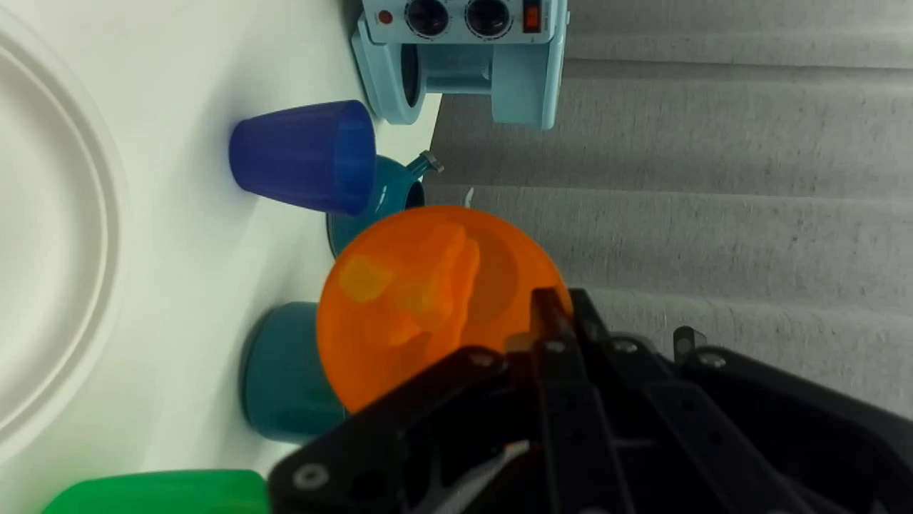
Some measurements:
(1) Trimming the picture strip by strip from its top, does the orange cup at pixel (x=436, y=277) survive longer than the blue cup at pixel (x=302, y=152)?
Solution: Yes.
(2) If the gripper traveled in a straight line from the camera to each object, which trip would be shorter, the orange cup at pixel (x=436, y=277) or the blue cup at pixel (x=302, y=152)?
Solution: The orange cup.
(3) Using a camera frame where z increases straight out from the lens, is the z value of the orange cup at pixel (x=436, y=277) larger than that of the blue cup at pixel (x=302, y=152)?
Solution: No.
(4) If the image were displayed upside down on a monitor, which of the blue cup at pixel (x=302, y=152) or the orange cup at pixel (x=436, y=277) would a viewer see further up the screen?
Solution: The orange cup.
